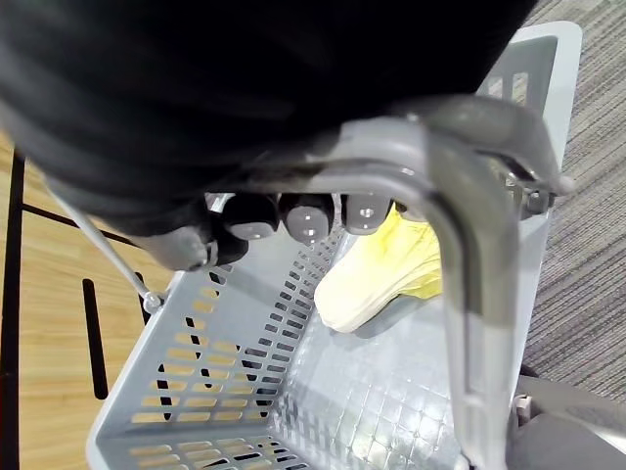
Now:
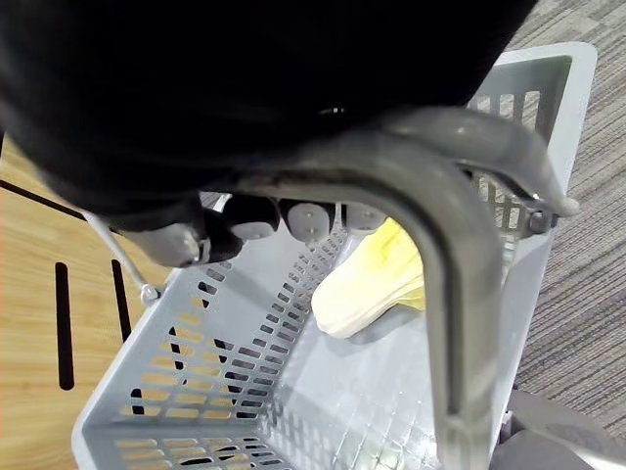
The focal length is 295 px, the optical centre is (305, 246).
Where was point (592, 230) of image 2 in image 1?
[608, 213]
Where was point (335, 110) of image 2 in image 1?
moved
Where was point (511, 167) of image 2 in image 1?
on the gripper
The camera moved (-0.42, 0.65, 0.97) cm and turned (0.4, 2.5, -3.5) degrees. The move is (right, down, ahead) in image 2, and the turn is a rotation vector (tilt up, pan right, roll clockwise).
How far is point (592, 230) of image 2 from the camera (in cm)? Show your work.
Same point in image 1: (608, 213)
Lens distortion: small
Without the rotation = (608, 213) rotated by (-0.4, -2.5, 3.5) degrees = (584, 234)
Disparity in x = 584 − 592 = -8 px, too small to triangulate
Depth by eye ≈ 59.5 cm
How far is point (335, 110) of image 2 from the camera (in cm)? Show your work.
Same point in image 1: it moved, so can't triangulate
Depth by eye ≈ 6.0 cm
